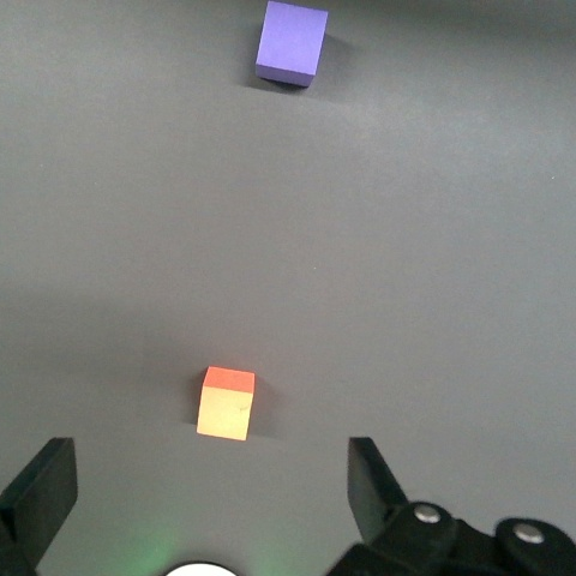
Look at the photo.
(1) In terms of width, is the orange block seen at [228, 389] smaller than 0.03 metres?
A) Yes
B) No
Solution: B
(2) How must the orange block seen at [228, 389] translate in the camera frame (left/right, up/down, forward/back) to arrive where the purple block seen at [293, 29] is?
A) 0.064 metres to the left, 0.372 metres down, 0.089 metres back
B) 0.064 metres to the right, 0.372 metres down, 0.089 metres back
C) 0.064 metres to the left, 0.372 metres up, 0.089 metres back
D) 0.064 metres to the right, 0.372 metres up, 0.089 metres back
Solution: D
